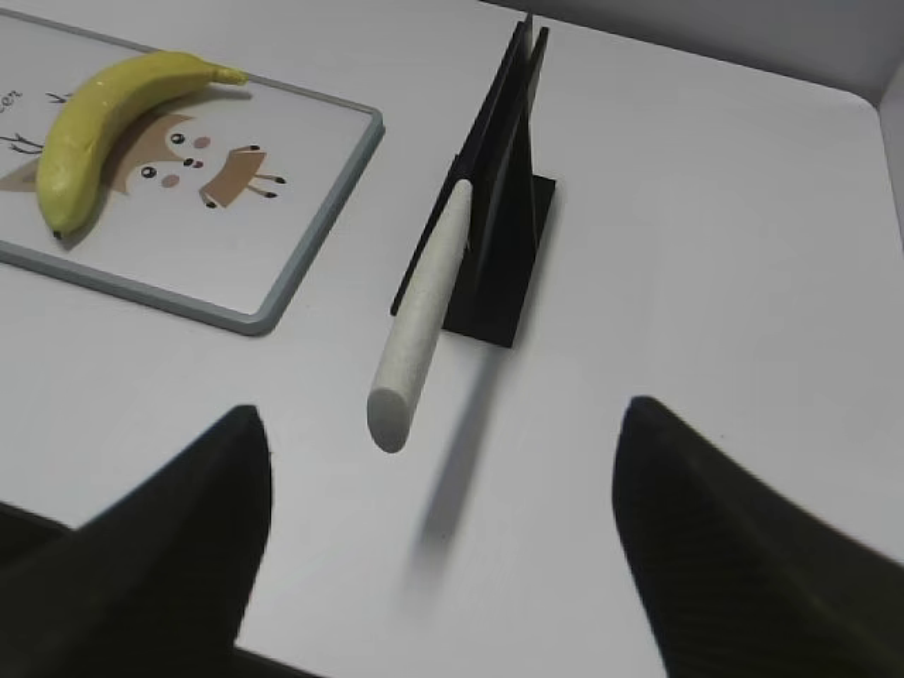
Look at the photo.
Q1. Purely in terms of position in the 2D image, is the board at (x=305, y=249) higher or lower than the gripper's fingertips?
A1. Higher.

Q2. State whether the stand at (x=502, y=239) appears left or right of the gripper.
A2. Right.

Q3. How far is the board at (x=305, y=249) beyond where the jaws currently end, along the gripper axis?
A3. Around 315 mm.

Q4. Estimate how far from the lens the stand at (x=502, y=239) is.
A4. Around 450 mm.

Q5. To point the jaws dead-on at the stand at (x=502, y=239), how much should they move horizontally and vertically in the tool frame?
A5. Right: 41 mm / down: 70 mm.

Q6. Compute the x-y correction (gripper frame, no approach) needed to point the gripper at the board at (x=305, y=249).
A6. Left: 83 mm / down: 71 mm.

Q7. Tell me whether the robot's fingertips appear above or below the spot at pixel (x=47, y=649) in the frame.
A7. Above.

